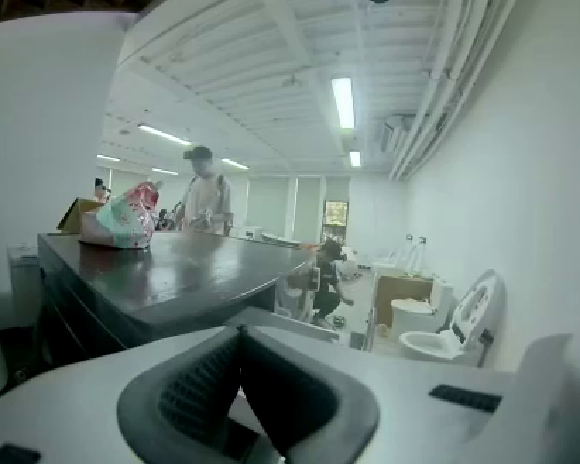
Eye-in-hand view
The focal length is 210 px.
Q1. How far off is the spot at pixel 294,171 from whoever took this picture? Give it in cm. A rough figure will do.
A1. 524cm

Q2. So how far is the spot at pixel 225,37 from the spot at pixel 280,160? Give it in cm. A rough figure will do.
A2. 354cm

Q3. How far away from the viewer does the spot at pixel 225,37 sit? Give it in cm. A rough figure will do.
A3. 155cm

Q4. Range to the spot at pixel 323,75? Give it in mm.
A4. 2104mm

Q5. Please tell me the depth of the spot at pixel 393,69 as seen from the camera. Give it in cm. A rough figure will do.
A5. 201cm

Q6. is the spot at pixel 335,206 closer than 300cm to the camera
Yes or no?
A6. No

